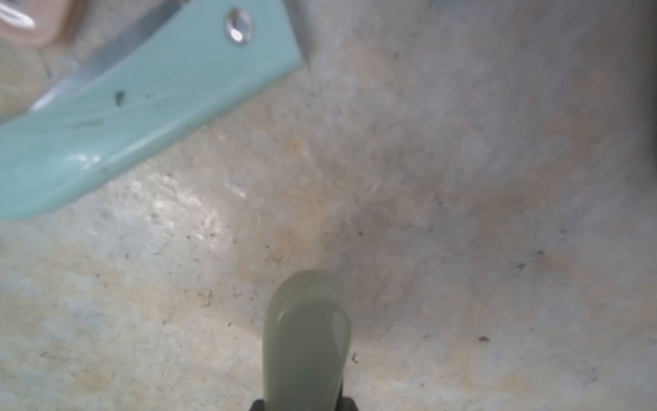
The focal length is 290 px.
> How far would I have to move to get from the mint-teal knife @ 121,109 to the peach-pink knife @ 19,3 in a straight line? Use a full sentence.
The segment joining the mint-teal knife @ 121,109 and the peach-pink knife @ 19,3 has a length of 1.0 inches.
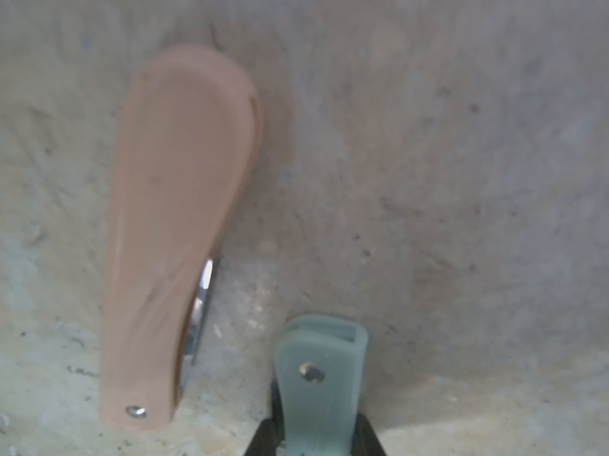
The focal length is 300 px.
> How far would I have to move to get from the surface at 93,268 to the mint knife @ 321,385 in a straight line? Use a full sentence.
The segment joining the surface at 93,268 and the mint knife @ 321,385 has a length of 2.6 inches.
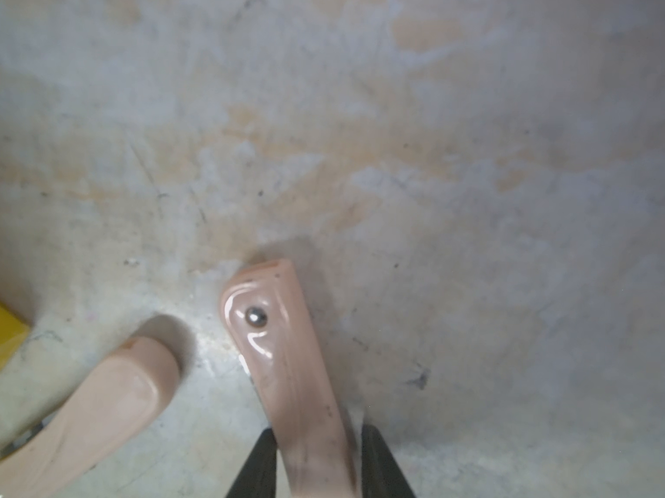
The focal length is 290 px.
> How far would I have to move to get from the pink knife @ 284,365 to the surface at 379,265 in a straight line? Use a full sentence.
The segment joining the pink knife @ 284,365 and the surface at 379,265 has a length of 1.4 inches.
